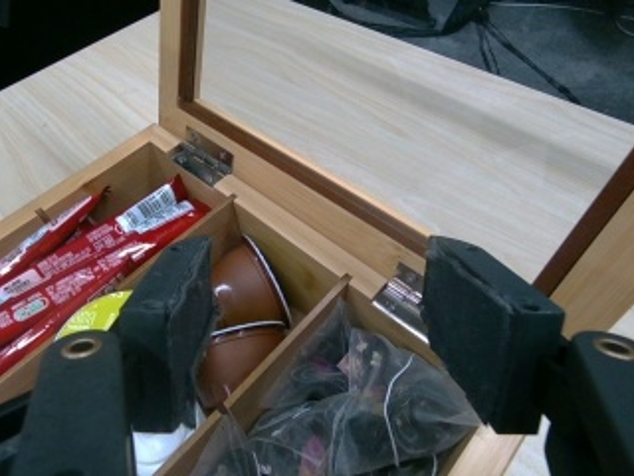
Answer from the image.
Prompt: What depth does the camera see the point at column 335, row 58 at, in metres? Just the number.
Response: 0.409

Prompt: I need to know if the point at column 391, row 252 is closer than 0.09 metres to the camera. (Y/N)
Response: N

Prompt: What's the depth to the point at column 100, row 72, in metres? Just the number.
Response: 0.410

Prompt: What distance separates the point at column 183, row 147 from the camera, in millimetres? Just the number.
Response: 231

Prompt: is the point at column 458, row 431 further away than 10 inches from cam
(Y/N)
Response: N

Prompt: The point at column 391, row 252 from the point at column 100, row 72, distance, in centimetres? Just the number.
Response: 38.0

